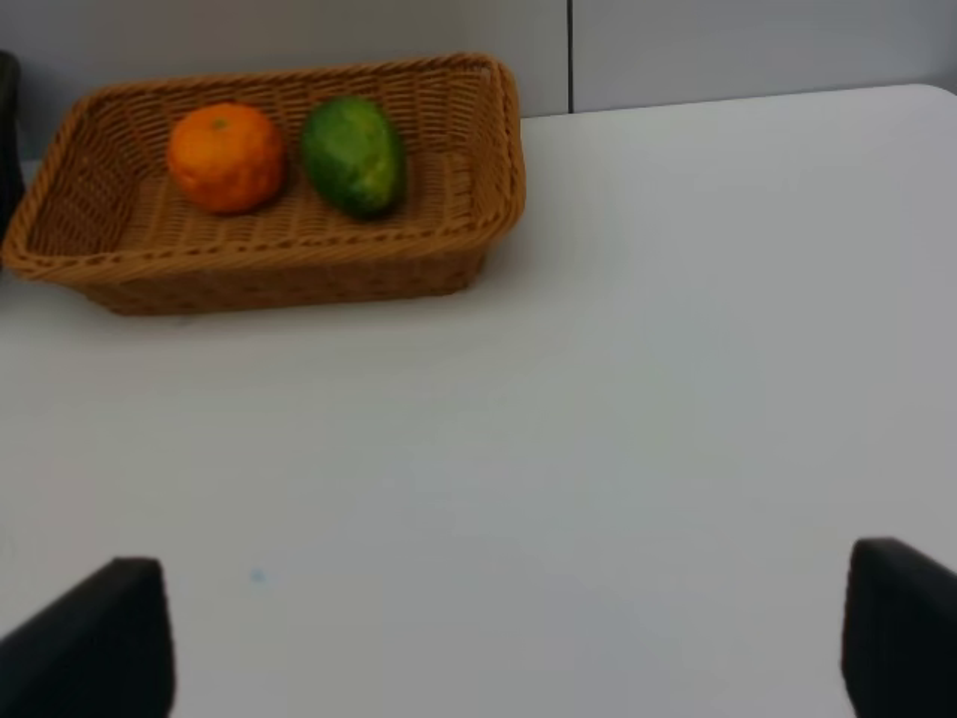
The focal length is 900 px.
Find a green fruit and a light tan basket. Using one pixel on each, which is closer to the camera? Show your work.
Green fruit: at (355, 154), depth: about 55.6 cm
Light tan basket: at (271, 255), depth: about 47.2 cm
Depths: 47.2 < 55.6
Closer to the camera: light tan basket
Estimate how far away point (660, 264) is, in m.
0.543
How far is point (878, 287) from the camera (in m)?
0.513
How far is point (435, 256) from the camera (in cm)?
47.3
